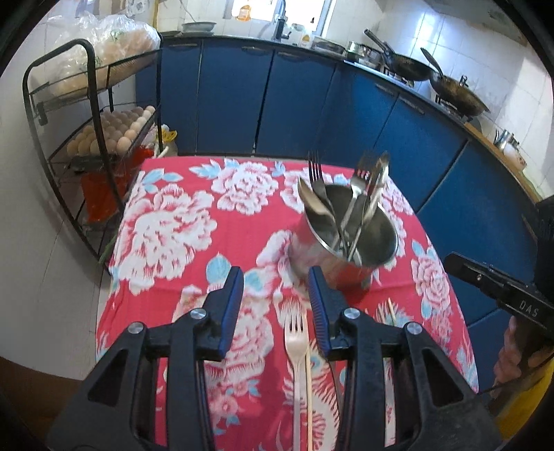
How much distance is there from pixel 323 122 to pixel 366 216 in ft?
4.019

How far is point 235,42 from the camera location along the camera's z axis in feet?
2.594

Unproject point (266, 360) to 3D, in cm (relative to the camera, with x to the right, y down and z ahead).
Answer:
(-0.8, 14.2, 18.4)

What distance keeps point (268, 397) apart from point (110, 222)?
0.609 metres

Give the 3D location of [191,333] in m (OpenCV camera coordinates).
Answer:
(-0.029, 0.039, 0.063)

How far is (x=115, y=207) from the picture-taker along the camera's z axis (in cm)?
48.8

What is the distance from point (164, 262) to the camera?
230 millimetres

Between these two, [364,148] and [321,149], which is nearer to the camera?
[364,148]

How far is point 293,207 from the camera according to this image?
0.338 m

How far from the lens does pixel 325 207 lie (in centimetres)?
23.9

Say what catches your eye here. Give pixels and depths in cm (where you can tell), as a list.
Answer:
- pale fork [296,343]: 19.8 cm
- steel cup [350,239]: 25.4 cm
- red flowered tablecloth [173,222]: 27.0 cm
- chopstick [308,389]: 16.7 cm
- black wire rack [90,115]

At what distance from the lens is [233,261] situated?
0.830 feet

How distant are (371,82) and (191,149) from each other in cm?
111.0

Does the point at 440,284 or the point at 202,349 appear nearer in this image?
the point at 202,349

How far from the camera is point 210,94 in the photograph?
98.9cm

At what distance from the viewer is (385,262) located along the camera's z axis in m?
0.198

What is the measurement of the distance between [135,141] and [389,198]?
23.93 inches

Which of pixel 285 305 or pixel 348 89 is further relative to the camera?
pixel 348 89
